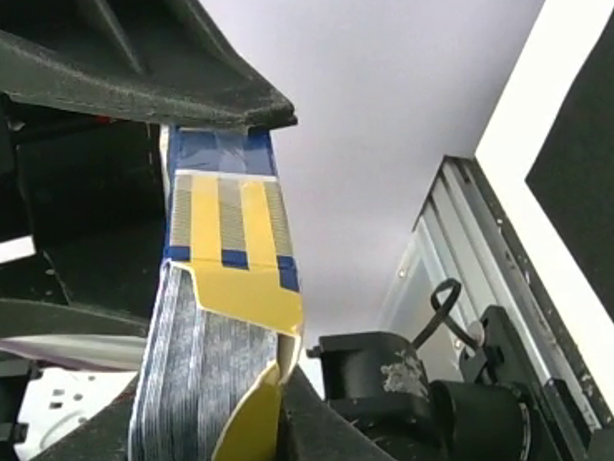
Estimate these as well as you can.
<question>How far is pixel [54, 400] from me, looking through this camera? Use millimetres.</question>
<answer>398 millimetres.</answer>
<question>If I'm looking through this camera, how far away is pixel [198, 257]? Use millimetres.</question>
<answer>99 millimetres.</answer>
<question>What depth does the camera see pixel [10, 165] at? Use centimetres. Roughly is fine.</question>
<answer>20 centimetres.</answer>
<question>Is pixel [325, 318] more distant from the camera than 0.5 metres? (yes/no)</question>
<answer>Yes.</answer>
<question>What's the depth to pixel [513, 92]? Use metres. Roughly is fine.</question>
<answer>0.55 metres.</answer>
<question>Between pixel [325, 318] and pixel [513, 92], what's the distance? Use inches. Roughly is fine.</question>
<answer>14 inches.</answer>
